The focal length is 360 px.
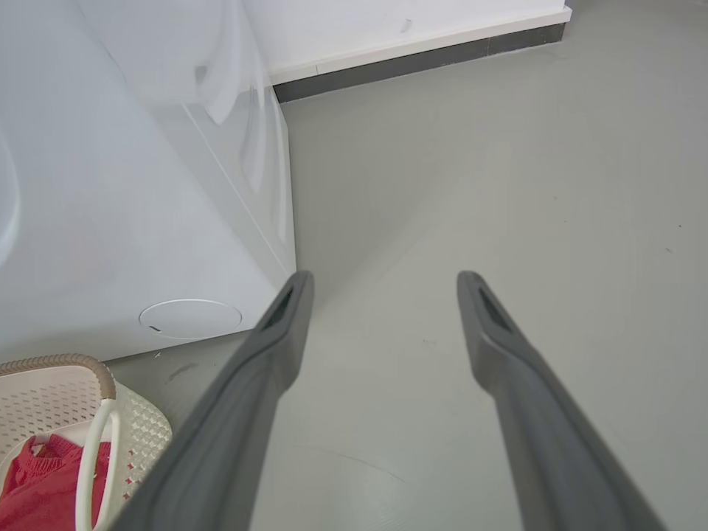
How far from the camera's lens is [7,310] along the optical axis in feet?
1.280

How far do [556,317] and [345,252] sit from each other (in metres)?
0.330

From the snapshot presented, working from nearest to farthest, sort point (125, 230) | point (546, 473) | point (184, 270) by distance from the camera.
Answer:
point (546, 473) < point (125, 230) < point (184, 270)

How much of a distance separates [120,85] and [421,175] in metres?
0.521

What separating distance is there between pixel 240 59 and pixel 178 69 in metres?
0.276

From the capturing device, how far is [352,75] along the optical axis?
2.793 ft

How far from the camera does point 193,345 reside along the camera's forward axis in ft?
1.790

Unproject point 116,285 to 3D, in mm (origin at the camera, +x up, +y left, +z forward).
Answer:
(-19, 242, 383)

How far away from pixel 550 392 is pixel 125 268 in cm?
39.2

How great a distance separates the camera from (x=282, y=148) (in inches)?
28.41

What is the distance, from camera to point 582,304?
1.584 feet

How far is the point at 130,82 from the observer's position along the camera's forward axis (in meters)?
0.232

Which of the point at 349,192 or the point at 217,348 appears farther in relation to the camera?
the point at 349,192

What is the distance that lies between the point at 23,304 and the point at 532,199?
68.9 cm

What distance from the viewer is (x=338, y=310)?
54.9 cm

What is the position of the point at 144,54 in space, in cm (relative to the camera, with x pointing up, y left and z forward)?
(14.7, 14.6, 25.7)

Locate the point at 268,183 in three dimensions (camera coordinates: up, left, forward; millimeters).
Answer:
(122, 125, 543)

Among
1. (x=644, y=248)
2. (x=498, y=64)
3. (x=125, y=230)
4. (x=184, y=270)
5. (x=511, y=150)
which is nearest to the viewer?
(x=125, y=230)

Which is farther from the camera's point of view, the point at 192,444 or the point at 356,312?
the point at 356,312

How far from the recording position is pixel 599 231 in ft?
1.767

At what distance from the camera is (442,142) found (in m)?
0.706

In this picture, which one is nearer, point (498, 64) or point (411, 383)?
point (411, 383)

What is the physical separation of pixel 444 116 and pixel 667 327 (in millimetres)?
547
